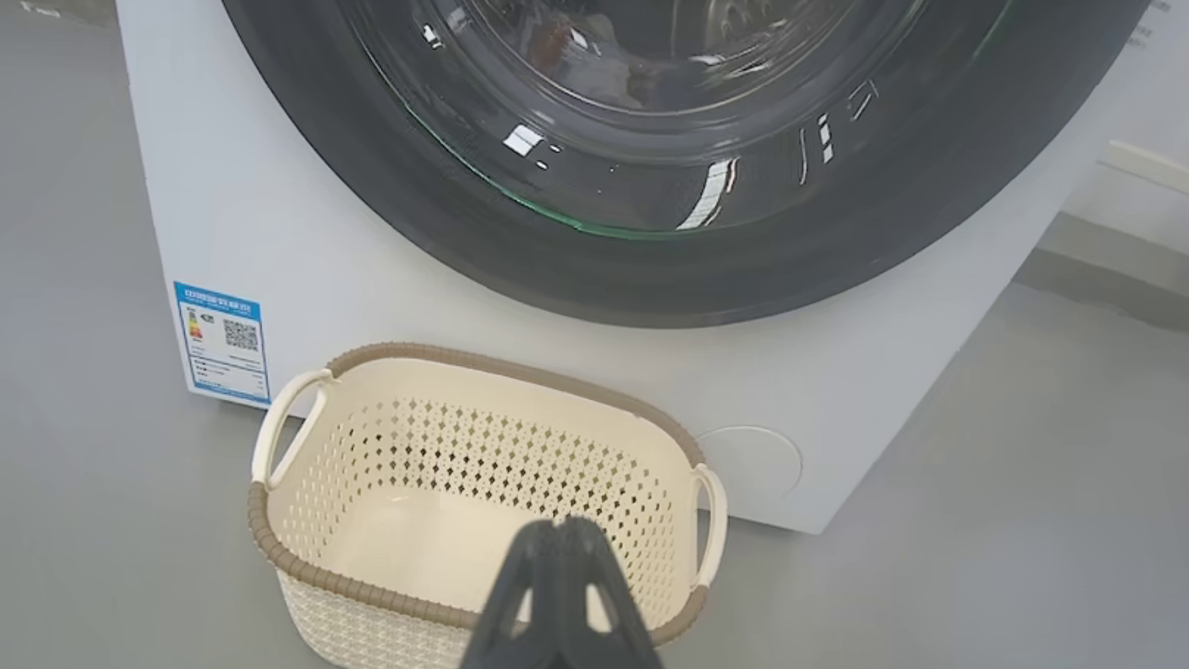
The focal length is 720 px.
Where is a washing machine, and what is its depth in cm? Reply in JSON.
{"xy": [657, 144], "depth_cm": 43.5}
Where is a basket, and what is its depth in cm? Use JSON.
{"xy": [453, 446], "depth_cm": 57.5}
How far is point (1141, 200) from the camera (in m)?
1.343
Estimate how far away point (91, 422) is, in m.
0.573
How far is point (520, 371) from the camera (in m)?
0.540
